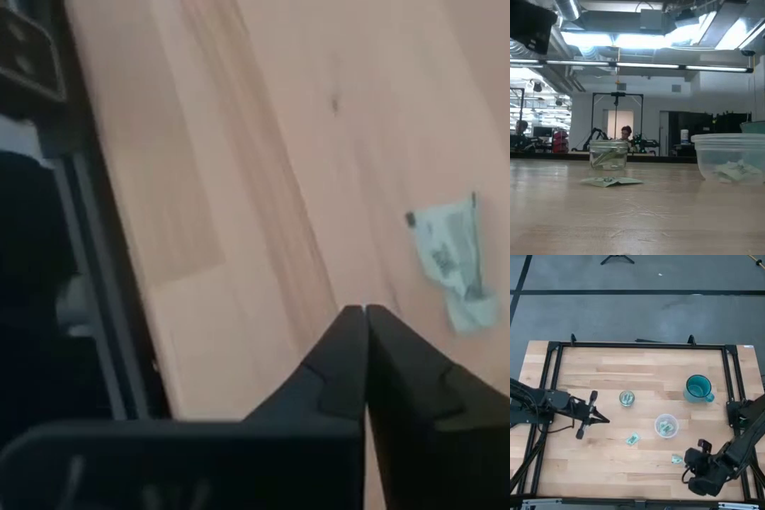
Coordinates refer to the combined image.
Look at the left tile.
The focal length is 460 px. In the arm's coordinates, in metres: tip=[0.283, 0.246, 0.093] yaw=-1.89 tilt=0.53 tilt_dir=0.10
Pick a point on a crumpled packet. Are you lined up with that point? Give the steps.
Crumpled packet: pixel (453, 261)
Spot straight below the gripper: (397, 320)
Gap right in the picture ≈ 0.025 m
Gap up in the picture ≈ 0.025 m
Picture right, in the arm's axes = (cos(yaw), sin(yaw)) = (cos(-1.89), sin(-1.89)) = (-0.314, -0.949)
Picture up, in the arm's axes = (-sin(yaw), cos(yaw)) = (0.949, -0.314)
Move = gap right × picture right + gap up × picture up = 0.025 × (-0.314, -0.949) + 0.025 × (0.949, -0.314) = (0.016, -0.032) m
Goal = tip + move = (0.283, 0.246) + (0.016, -0.032) = (0.299, 0.214) m
Distance to move = √(0.016² + (-0.032)²) = 0.036 m
Lined up (within 0.02 m)? 0.036 ≥ 0.02, so no
